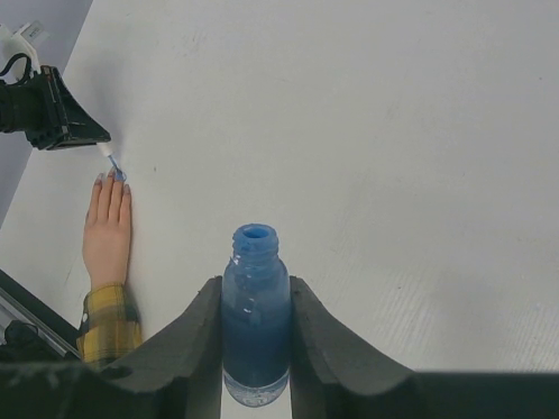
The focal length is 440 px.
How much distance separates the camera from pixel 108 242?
612mm

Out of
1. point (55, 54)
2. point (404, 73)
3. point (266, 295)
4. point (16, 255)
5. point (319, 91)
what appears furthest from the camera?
point (55, 54)

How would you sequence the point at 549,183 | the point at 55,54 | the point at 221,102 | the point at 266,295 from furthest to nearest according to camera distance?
1. the point at 55,54
2. the point at 221,102
3. the point at 549,183
4. the point at 266,295

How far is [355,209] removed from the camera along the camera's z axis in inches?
19.85

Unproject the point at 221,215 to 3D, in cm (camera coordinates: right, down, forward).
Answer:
(-7.7, 0.8, 57.7)

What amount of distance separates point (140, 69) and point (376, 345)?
0.544 meters

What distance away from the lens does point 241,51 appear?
2.035 feet

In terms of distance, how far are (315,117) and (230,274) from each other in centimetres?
45.7

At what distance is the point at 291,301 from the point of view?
0.121m

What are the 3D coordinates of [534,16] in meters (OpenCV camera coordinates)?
(0.262, -0.198, 0.470)

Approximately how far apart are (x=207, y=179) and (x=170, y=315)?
0.191 m

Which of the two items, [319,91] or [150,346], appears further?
[319,91]

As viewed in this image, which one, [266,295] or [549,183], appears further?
[549,183]

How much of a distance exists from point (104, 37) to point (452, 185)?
2.040 ft

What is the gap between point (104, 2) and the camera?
2.533 feet

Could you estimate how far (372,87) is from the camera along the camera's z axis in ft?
1.731

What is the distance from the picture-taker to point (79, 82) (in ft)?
2.490

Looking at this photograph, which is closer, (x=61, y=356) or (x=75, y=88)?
(x=61, y=356)

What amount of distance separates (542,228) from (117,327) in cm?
50.2

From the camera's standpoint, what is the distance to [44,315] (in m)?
0.685

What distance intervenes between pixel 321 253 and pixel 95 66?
0.525m

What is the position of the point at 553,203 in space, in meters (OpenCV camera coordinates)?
(0.261, -0.005, 0.425)

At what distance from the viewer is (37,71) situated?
0.561m
